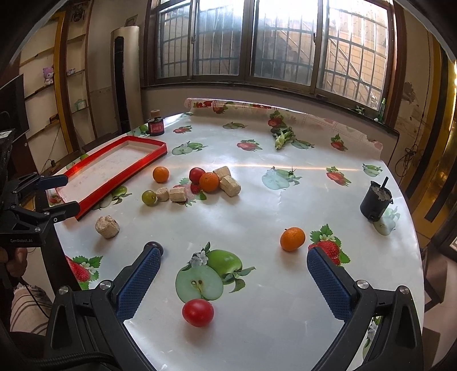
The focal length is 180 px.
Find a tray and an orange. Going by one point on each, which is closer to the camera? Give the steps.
Tray: at (114, 181), depth ~ 30.8 cm
Orange: at (292, 238), depth ~ 22.0 cm
Depths: 22.0 < 30.8
Closer: orange
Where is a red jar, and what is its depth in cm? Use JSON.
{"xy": [156, 125], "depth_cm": 53.8}
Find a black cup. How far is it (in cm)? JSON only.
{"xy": [375, 204], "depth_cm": 26.6}
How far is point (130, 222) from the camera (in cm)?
25.8
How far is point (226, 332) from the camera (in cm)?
14.9
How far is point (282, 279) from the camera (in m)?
0.202
